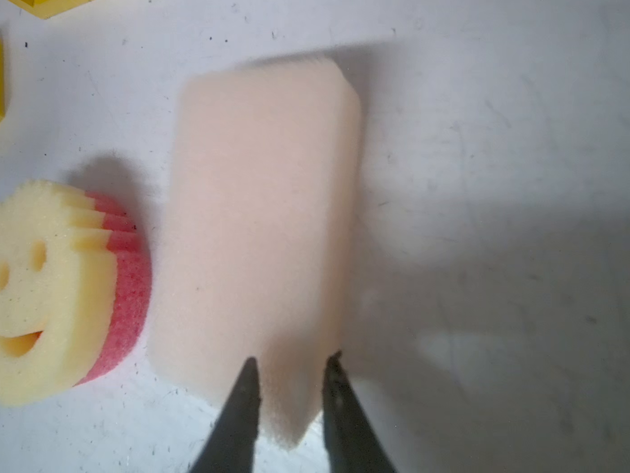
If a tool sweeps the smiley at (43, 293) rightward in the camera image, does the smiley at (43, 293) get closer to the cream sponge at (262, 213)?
yes
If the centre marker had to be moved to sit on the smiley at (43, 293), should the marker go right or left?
left
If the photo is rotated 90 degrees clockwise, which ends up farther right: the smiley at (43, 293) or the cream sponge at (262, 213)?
the cream sponge
